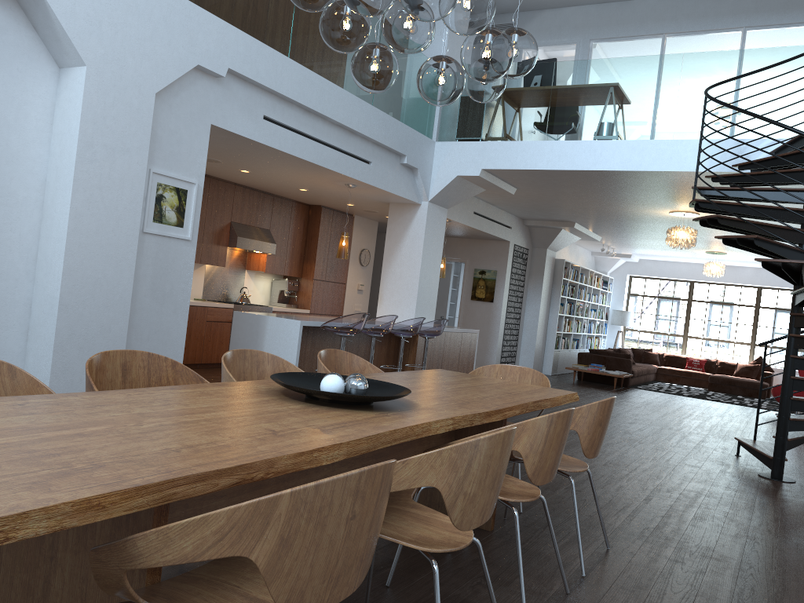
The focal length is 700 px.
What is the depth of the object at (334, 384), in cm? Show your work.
Endpoints: (320, 384), (345, 384)
Physical size ~ 10.2 cm
Apparent size = 345 - 320 = 25 px
Depth = focal length * physical size / apparent size = 700 * 10.2 / 25 = 285.6 cm
